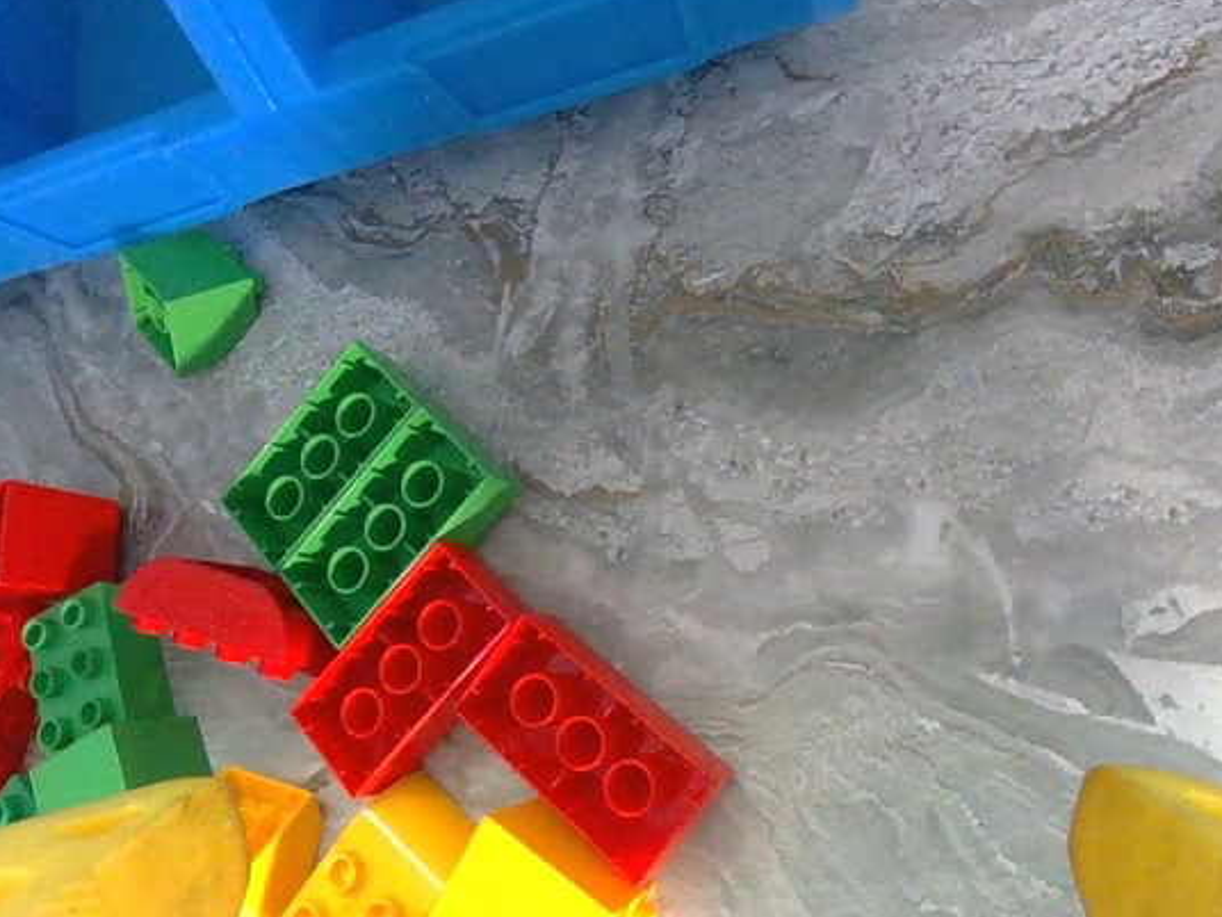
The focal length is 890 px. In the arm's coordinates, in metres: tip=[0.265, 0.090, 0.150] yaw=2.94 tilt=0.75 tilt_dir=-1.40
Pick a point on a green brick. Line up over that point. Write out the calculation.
Green brick: pixel (117, 758)
Spot straight below the gripper: (838, 751)
Gap right in the picture ≈ -0.193 m
Gap up in the picture ≈ -0.001 m
Picture right, in the arm's axes = (cos(yaw), sin(yaw)) = (cos(2.94), sin(2.94)) = (-0.980, 0.200)
Picture up, in the arm's axes = (-sin(yaw), cos(yaw)) = (-0.200, -0.980)
Move = gap right * picture right + gap up * picture up = -0.193 * (-0.980, 0.200) + (-0.001) * (-0.200, -0.980) = (0.189, -0.038) m
Goal = tip + move = (0.265, 0.090) + (0.189, -0.038) = (0.454, 0.052) m
Length of the move = sqrt(0.189^2 + (-0.038)^2) = 0.193 m
Lined up before the move (within 0.02 m)? 0.193 >= 0.02, so no
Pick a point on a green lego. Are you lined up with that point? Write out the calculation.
Green lego: pixel (188, 290)
Spot straight below the gripper: (838, 751)
Gap right in the picture ≈ -0.188 m
Gap up in the picture ≈ 0.140 m
Picture right, in the arm's axes = (cos(yaw), sin(yaw)) = (cos(2.94), sin(2.94)) = (-0.980, 0.200)
Picture up, in the arm's axes = (-sin(yaw), cos(yaw)) = (-0.200, -0.980)
Move = gap right * picture right + gap up * picture up = -0.188 * (-0.980, 0.200) + 0.140 * (-0.200, -0.980) = (0.156, -0.175) m
Goal = tip + move = (0.265, 0.090) + (0.156, -0.175) = (0.421, -0.085) m
Length of the move = sqrt(0.156^2 + (-0.175)^2) = 0.234 m
Lined up (within 0.02 m)? 0.234 >= 0.02, so no
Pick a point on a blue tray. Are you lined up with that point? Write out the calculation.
Blue tray: pixel (128, 85)
Spot straight below the gripper: (838, 751)
Gap right in the picture ≈ -0.248 m
Gap up in the picture ≈ 0.244 m
Picture right, in the arm's axes = (cos(yaw), sin(yaw)) = (cos(2.94), sin(2.94)) = (-0.980, 0.200)
Picture up, in the arm's axes = (-sin(yaw), cos(yaw)) = (-0.200, -0.980)
Move = gap right * picture right + gap up * picture up = -0.248 * (-0.980, 0.200) + 0.244 * (-0.200, -0.980) = (0.194, -0.289) m
Goal = tip + move = (0.265, 0.090) + (0.194, -0.289) = (0.459, -0.199) m
Length of the move = sqrt(0.194^2 + (-0.289)^2) = 0.348 m
Lined up (within 0.02 m)? 0.348 >= 0.02, so no
